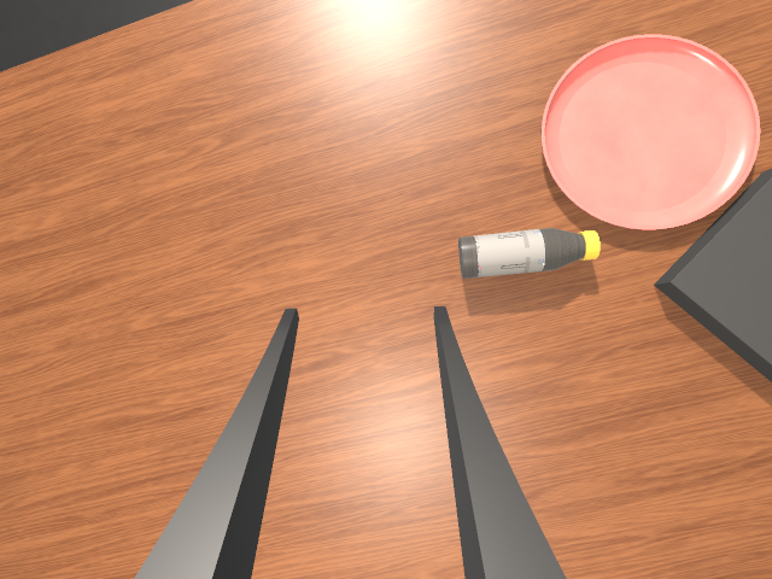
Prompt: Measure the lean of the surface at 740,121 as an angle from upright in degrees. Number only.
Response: 63

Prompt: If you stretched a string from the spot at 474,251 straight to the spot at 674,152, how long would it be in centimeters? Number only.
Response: 25

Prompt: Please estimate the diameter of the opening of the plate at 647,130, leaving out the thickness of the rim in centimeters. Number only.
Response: 21

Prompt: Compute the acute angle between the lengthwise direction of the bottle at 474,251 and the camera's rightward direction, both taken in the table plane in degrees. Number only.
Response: 5

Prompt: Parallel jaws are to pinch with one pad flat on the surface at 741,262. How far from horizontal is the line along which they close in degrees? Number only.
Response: 90

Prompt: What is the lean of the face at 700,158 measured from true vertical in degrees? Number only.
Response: 90

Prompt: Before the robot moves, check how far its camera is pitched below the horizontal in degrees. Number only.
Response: 81

